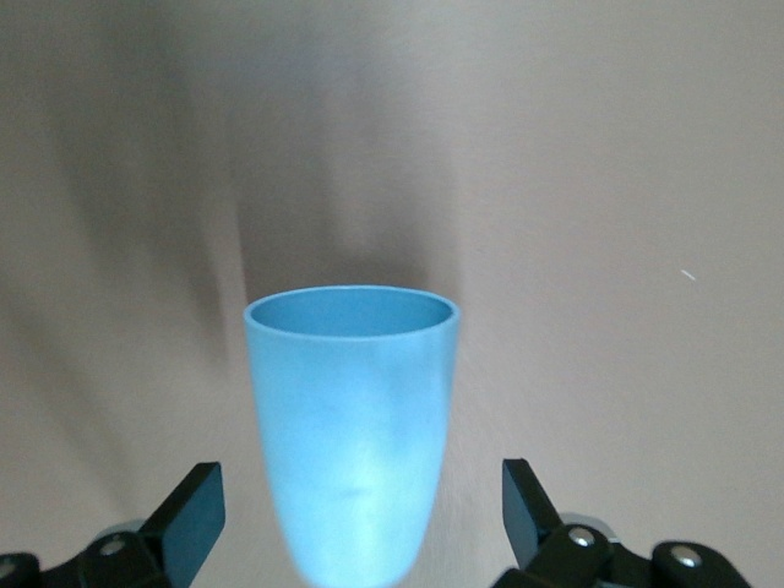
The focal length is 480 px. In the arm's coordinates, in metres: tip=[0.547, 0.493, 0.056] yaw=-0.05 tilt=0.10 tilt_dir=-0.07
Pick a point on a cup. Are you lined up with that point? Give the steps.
Cup: pixel (352, 361)
Where the gripper would land: (363, 468)
Gap right in the picture ~ -0.003 m
Gap up in the picture ~ 0.044 m
Picture right, in the arm's axes = (cos(yaw), sin(yaw)) = (cos(-0.05), sin(-0.05)) = (0.999, -0.050)
Picture up, in the arm's axes = (-sin(yaw), cos(yaw)) = (0.050, 0.999)
Move = gap right * picture right + gap up * picture up = -0.003 * (0.999, -0.050) + 0.044 * (0.050, 0.999) = (-0.001, 0.044) m
Goal = tip + move = (0.547, 0.493) + (-0.001, 0.044) = (0.546, 0.537) m
Length of the move = sqrt((-0.001)**2 + 0.044**2) = 0.044 m
Lined up (within 0.02 m)? 0.044 >= 0.02, so no
